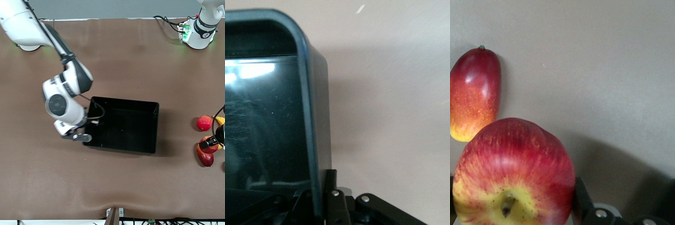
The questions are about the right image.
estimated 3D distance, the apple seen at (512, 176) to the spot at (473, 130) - 7.2 inches
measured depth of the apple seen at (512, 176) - 5.0 inches
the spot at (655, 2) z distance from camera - 14.1 inches
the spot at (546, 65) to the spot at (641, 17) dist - 6.0 inches
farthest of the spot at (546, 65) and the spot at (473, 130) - The spot at (546, 65)
